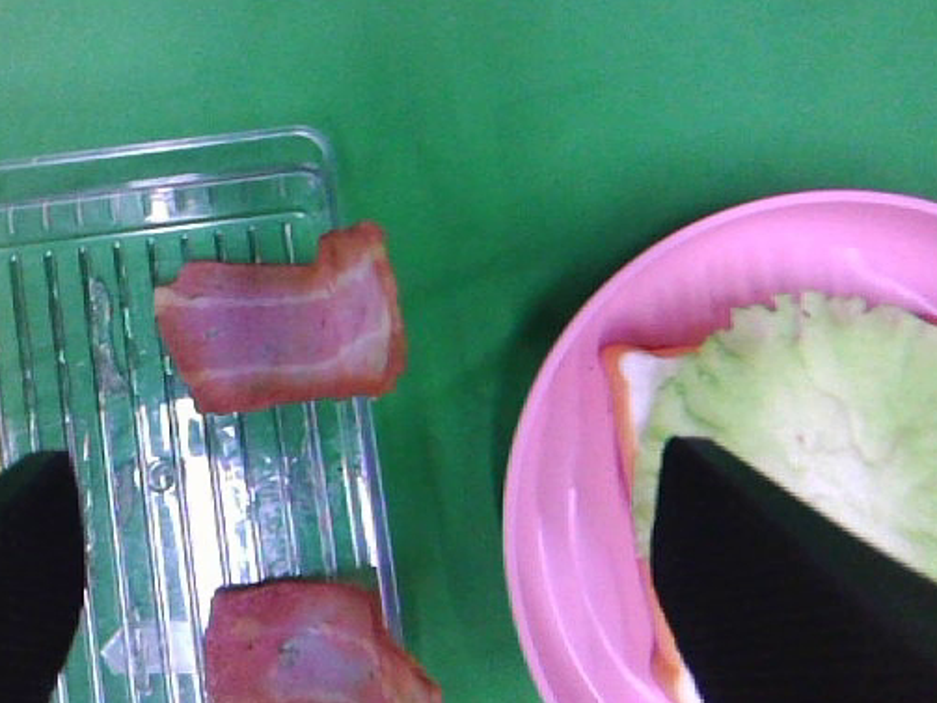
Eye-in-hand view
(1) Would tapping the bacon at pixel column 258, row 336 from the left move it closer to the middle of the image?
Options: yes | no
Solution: yes
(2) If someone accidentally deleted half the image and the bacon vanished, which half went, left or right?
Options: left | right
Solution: left
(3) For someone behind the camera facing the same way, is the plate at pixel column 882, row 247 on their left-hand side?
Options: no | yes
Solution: no
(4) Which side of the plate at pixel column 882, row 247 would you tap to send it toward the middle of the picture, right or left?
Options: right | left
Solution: right
